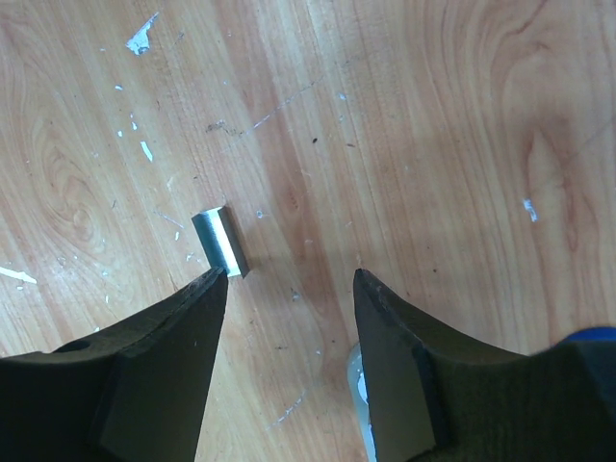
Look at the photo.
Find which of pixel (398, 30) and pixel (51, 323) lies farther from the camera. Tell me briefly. Probably pixel (51, 323).
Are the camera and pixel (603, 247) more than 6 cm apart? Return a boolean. True
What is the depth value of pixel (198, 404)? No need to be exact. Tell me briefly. Close to 11 cm.
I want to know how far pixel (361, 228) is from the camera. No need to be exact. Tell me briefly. Estimated at 15 cm.
